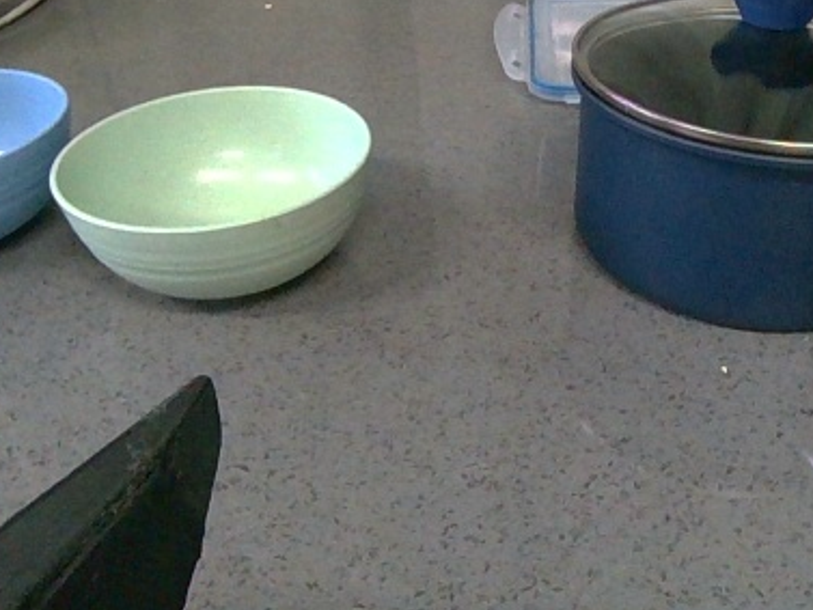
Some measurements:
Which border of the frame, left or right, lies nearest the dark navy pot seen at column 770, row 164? right
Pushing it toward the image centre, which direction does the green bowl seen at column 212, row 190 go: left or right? right
